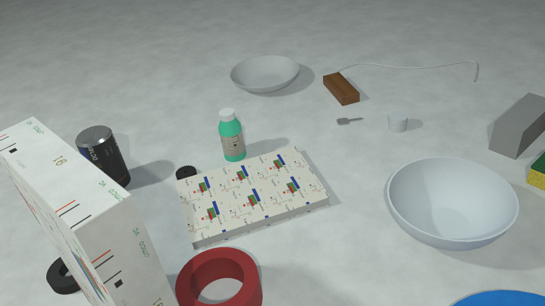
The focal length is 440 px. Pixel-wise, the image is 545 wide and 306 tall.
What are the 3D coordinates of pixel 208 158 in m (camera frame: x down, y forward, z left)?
(0.011, 0.903, 0.131)

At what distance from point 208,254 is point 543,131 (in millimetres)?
679

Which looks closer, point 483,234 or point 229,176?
point 483,234

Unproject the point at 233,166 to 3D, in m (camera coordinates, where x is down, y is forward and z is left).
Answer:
(0.026, 0.840, 0.075)

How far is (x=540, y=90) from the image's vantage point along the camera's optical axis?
96.1 centimetres

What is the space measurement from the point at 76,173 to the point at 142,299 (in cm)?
13.8

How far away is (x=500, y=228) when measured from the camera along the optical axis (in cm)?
63.0

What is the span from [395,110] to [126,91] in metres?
0.701

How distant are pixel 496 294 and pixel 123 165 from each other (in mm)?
658

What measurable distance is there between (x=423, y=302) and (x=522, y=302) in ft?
0.400

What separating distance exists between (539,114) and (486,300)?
39.9cm

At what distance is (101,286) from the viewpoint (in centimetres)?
40.6

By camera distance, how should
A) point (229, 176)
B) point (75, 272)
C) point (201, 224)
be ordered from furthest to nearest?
point (229, 176) > point (201, 224) > point (75, 272)

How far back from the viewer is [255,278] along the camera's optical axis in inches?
23.44

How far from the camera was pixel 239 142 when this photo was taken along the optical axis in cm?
86.2

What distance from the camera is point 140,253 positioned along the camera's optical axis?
1.320 feet

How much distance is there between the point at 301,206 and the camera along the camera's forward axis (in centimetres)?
73.5

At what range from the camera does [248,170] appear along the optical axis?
82.5 cm

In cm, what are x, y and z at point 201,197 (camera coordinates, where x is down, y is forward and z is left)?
(8.0, 78.0, 12.6)

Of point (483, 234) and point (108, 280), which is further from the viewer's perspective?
point (483, 234)

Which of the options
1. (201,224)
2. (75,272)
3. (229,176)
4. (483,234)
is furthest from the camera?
(229,176)

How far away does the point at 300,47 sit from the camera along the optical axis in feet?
4.193

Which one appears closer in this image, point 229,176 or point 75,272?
point 75,272
